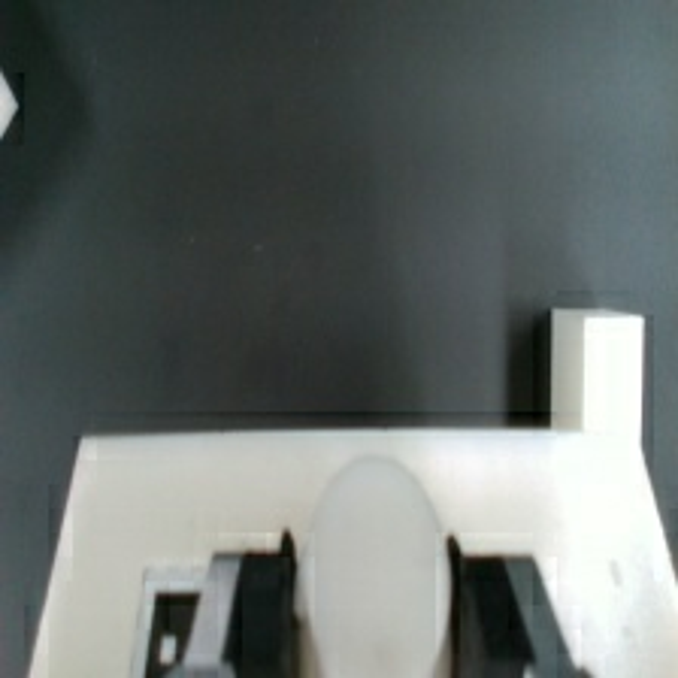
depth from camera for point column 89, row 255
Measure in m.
0.207
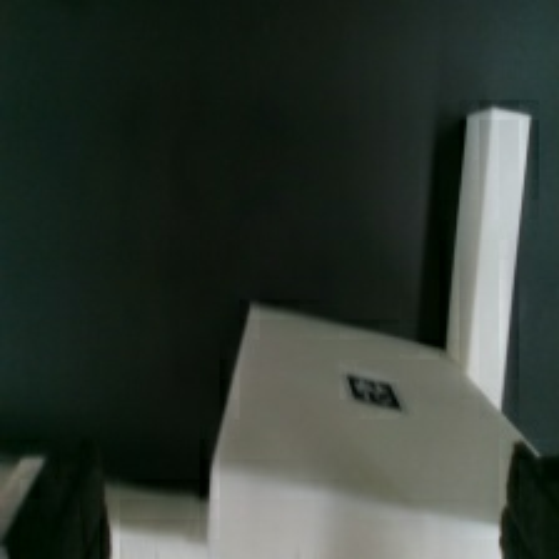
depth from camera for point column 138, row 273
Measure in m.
0.245
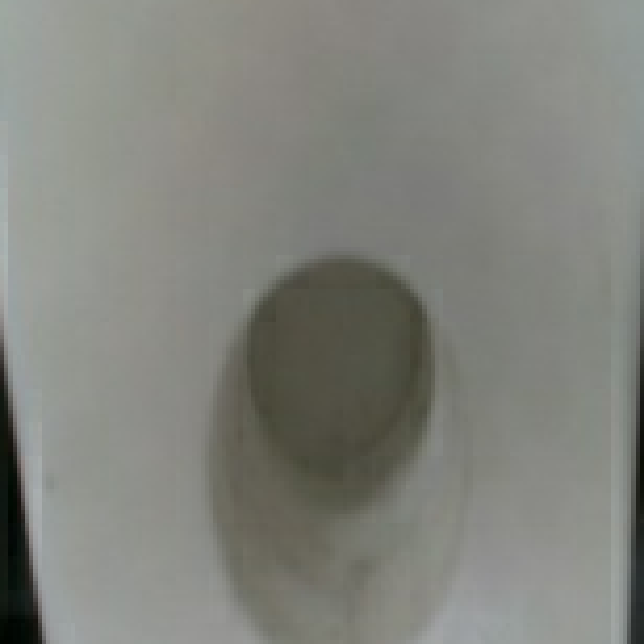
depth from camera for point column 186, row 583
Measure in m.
0.069
